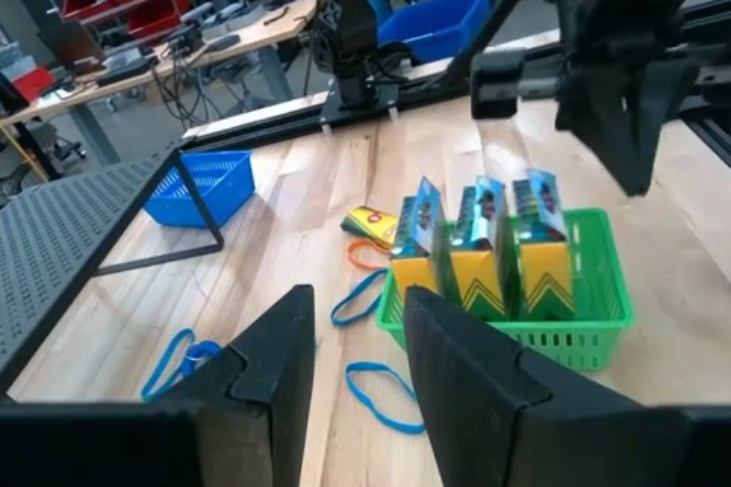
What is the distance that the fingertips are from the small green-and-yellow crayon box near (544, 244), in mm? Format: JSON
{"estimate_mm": 216}
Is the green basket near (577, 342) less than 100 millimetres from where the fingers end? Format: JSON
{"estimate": false}
